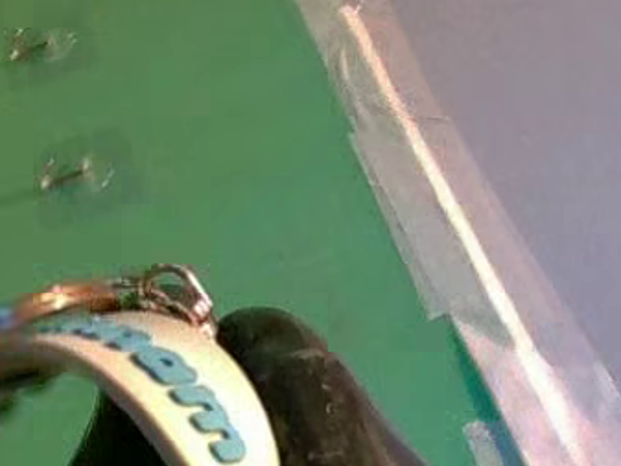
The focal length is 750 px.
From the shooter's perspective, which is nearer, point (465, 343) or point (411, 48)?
point (465, 343)

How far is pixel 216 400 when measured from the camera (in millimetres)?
63

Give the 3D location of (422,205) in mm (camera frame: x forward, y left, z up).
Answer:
(389, -56, 14)

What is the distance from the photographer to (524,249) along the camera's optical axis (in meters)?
0.371

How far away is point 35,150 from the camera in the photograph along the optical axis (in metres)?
0.447

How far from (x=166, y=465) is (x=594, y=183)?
0.364 meters

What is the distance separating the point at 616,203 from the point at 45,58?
1.192 ft

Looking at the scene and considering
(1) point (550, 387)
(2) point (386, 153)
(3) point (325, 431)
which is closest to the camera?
(3) point (325, 431)

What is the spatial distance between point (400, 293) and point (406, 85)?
137 mm

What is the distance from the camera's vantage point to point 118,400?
6.1 cm

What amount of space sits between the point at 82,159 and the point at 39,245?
0.063 metres

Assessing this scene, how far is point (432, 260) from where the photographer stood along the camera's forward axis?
369mm

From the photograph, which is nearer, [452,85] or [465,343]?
[465,343]

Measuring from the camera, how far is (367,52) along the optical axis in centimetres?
45.6

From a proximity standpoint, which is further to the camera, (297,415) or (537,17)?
(537,17)

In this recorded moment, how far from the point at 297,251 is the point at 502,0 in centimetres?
21.4

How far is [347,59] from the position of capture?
454 millimetres

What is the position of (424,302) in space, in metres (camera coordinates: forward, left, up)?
(0.357, -0.052, -0.033)

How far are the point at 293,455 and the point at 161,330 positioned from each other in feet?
0.055

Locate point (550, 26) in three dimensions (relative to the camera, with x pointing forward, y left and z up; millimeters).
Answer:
(456, -137, 119)

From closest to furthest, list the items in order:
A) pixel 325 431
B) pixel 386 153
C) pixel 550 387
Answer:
pixel 325 431 → pixel 550 387 → pixel 386 153

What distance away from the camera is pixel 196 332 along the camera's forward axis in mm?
71

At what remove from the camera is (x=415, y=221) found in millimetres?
383
